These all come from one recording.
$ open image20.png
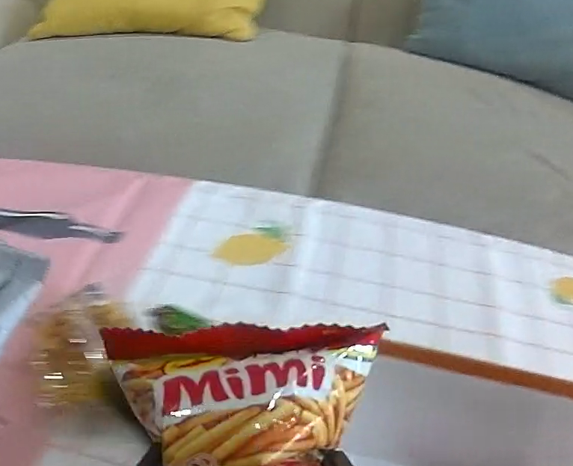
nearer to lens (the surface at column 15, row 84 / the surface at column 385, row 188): the surface at column 385, row 188
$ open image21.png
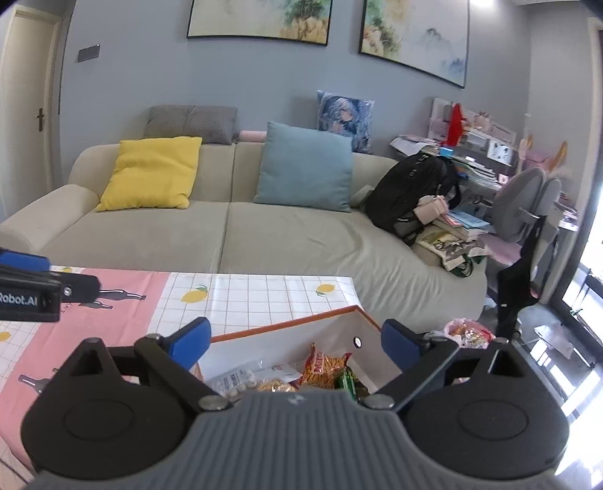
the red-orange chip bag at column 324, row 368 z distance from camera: 0.446 meters
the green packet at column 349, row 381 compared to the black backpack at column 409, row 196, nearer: the green packet
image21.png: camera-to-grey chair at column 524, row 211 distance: 0.929 meters
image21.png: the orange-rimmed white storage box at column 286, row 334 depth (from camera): 0.456 meters
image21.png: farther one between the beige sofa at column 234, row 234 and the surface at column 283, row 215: the surface at column 283, row 215
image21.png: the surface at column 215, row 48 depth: 1.196 meters
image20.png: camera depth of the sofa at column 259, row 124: 0.753 meters
